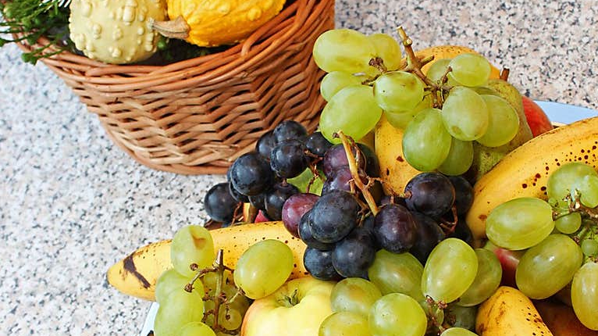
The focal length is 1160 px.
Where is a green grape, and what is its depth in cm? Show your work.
Location: (519, 223)
Opposite edges: (485, 232), (551, 214)
Apparent size = √((551 − 485)² + (232 − 214)²) = 68 px
True size ≈ 3.3 cm
Distance = focal length × true size / apparent size = 1160 × 3.3 / 68 = 56.3 cm
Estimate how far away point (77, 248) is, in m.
0.835
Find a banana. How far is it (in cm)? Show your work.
Location: (223, 239)
Opposite edges: (106, 276), (297, 237)
Apparent size = √((297 − 106)² + (276 − 237)²) = 195 px
True size ≈ 11.5 cm
Distance = focal length × true size / apparent size = 1160 × 11.5 / 195 = 68.4 cm
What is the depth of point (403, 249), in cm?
56.3
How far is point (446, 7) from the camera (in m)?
0.896
